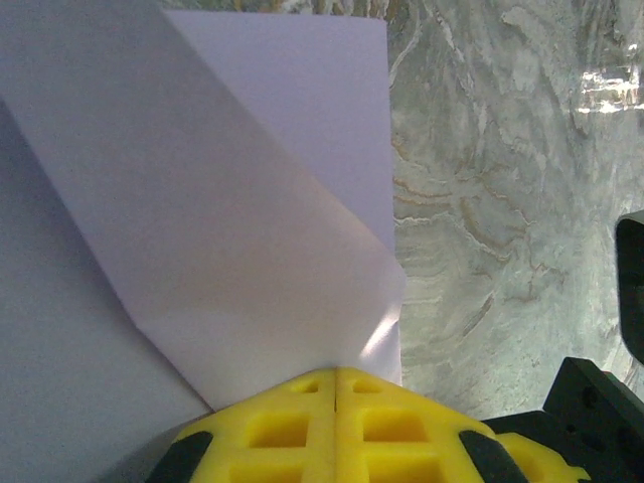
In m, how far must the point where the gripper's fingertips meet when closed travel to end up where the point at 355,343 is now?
0.01

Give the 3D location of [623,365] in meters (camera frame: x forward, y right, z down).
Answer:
(0.452, 0.344, 0.143)

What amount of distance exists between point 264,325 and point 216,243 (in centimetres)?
2.0

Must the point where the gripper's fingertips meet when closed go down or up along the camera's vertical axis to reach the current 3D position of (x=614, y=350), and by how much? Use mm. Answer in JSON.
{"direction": "down", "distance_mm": 73}

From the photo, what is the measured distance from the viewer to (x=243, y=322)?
0.245 ft

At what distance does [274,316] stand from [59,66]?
5.3cm

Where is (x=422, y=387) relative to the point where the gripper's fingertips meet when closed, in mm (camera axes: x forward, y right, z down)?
(35, 30, 12)

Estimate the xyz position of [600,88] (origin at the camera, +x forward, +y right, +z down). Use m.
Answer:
(0.213, 0.149, -0.084)

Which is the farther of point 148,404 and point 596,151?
point 596,151

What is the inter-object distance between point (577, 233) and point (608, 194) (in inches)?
2.67

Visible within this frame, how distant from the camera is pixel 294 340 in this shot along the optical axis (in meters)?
0.08

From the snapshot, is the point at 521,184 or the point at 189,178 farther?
the point at 521,184

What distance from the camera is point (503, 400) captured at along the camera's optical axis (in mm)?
185

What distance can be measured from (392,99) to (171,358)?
7.4cm

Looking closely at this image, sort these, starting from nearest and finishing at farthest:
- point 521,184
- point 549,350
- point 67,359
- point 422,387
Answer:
point 67,359, point 422,387, point 521,184, point 549,350

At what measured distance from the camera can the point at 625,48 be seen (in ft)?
0.77

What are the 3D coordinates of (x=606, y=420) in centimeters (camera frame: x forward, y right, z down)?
(11.2, 8.0, 5.1)

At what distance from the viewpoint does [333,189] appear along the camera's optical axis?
8.5cm

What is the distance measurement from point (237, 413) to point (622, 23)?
0.28 m

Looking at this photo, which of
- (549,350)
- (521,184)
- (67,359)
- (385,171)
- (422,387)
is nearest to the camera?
(67,359)

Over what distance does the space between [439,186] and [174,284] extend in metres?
0.08

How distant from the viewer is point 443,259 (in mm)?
124

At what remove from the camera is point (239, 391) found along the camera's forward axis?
7.6cm

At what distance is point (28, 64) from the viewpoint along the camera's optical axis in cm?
4.7

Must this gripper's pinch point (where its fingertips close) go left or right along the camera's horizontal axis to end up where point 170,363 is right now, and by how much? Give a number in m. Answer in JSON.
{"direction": "left", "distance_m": 0.028}

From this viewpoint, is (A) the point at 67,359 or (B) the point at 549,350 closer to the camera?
(A) the point at 67,359

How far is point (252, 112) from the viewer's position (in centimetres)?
6.6
